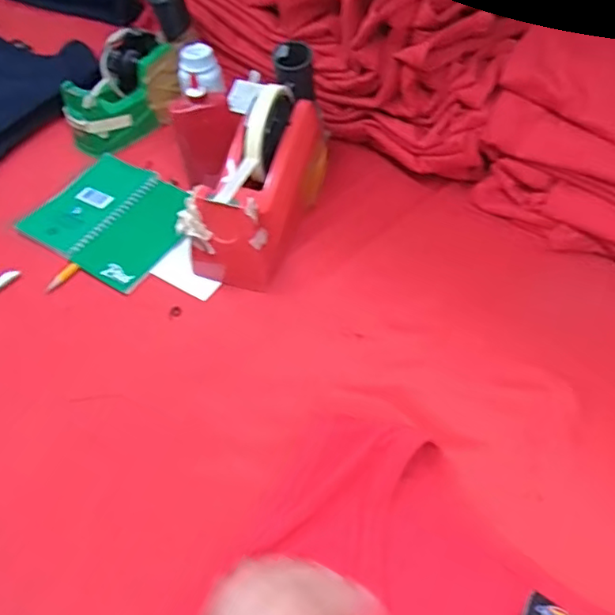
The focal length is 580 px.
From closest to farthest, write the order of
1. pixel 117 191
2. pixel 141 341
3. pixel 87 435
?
pixel 87 435 → pixel 141 341 → pixel 117 191

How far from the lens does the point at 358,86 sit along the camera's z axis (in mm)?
596

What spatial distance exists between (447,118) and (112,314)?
1.201 ft

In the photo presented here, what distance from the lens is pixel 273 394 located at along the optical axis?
0.462m

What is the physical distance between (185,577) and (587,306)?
0.394 metres

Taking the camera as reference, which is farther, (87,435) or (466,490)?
(87,435)

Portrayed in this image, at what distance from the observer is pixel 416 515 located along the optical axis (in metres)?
0.390

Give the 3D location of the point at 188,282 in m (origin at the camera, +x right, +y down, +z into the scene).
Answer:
(-0.109, -0.023, 0.537)

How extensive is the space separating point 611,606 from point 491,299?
251 millimetres

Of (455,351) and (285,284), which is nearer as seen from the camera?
(455,351)

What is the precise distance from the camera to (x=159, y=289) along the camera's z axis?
1.767 feet

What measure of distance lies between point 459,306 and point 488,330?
3.4 cm

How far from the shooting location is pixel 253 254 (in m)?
0.501

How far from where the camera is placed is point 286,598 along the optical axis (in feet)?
1.018

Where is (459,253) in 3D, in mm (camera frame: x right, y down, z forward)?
(145, -52, 556)

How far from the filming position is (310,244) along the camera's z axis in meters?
0.566

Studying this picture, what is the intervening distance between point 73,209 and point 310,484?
379 mm

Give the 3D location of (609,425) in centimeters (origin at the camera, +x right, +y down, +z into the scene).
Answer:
(22.6, 8.8, 43.7)

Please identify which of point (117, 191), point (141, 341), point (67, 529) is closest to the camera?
point (67, 529)

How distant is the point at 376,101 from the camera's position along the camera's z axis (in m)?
0.592

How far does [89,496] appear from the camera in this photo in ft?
1.354

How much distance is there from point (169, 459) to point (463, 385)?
233 millimetres

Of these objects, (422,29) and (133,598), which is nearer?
(133,598)
